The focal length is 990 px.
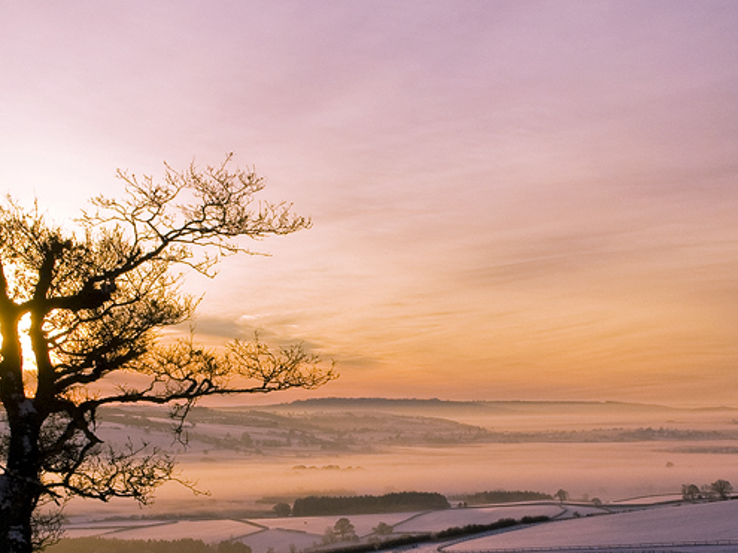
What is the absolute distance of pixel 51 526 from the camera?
18.0 meters

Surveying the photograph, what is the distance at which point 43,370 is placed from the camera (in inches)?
687

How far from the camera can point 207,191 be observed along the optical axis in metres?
18.0

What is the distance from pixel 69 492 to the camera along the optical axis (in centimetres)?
1705

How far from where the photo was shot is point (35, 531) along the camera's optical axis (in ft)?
58.9

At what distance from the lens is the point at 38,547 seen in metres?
17.1

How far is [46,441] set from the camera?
17.7 metres

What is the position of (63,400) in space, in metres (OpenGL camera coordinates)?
(-5.46, -2.28, -17.86)

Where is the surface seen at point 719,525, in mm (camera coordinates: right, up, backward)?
(26251, -18694, -71360)

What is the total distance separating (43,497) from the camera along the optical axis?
17.5 m

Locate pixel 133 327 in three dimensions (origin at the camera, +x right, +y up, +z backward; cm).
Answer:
(-418, -97, -1785)

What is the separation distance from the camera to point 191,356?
714 inches
